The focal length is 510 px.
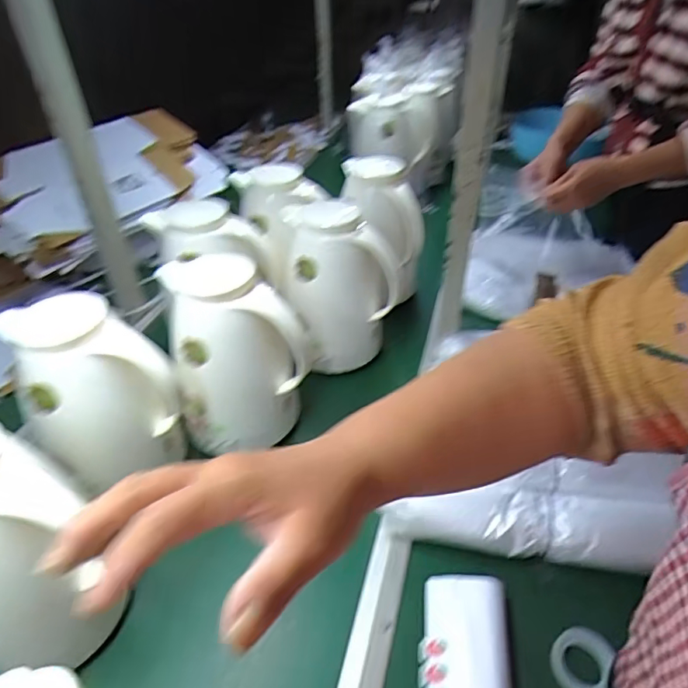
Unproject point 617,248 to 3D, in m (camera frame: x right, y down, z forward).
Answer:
(0.619, -0.215, 1.146)

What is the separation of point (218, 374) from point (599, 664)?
50.9cm

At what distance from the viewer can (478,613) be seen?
0.51m

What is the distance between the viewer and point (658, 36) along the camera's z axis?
0.89 meters

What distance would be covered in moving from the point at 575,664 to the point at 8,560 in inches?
20.69

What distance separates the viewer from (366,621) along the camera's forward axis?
53.0cm

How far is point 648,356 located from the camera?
0.28 m

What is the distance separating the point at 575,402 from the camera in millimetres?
328

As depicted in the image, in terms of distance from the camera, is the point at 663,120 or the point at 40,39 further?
the point at 663,120

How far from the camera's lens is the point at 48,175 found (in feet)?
3.20

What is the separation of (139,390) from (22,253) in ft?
1.79

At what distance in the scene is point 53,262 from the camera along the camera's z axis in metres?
0.95

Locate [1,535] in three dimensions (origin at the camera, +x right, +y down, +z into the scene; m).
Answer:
(-0.262, 0.147, 0.389)

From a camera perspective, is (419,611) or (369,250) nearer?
(419,611)

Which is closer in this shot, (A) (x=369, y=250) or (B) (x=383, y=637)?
(B) (x=383, y=637)

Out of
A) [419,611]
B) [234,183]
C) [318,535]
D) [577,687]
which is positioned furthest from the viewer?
[234,183]

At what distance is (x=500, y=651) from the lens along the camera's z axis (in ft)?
1.58

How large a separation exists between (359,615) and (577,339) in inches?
14.99

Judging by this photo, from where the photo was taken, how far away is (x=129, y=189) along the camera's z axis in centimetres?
101.4

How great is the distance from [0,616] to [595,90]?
1.31 meters

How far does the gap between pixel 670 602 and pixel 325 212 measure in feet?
2.10

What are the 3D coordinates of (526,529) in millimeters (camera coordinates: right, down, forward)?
(205, 209, 569)

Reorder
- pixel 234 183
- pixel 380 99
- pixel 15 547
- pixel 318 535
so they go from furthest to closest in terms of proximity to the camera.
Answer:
1. pixel 380 99
2. pixel 234 183
3. pixel 15 547
4. pixel 318 535
